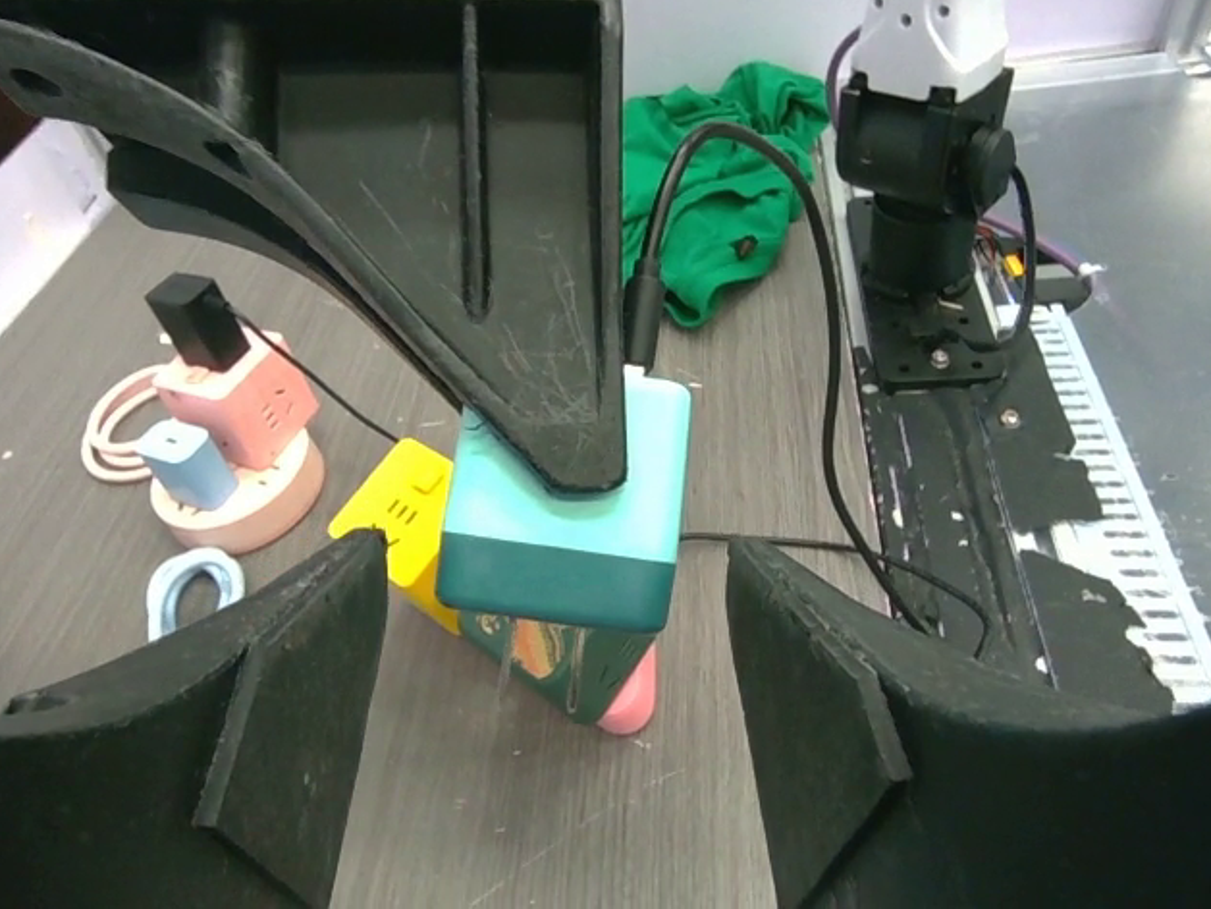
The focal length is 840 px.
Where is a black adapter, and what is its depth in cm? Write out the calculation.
Position in the image: (191, 309)
Endpoints: (172, 277), (227, 369)
Span in the image = sqrt((227 - 172)^2 + (369 - 277)^2) = 107 px
Actual span: about 5.7 cm
Depth = focal length * actual span / span in the image = 840 * 5.7 / 107 = 44.7 cm
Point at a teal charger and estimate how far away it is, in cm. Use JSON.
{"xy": [548, 556], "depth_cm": 13.9}
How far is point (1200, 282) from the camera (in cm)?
50.6
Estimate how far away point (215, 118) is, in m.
0.12
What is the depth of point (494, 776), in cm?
37.6
